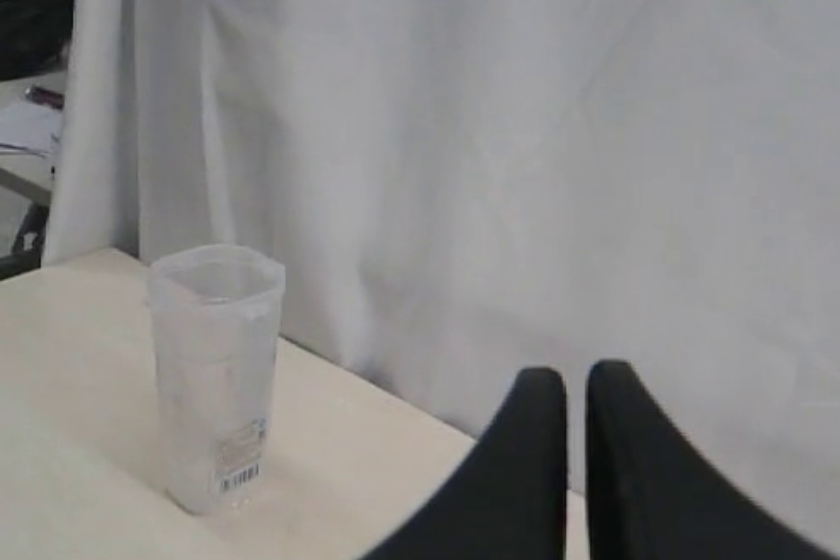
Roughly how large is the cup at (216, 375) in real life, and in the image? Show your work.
Actual span ≈ 18.3 cm
Opposite edges: (216, 245), (216, 508)
Span in pixels = 508 - 245 = 263 px
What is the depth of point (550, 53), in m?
0.611
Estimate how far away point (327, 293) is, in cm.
75.8
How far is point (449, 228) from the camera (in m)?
0.688
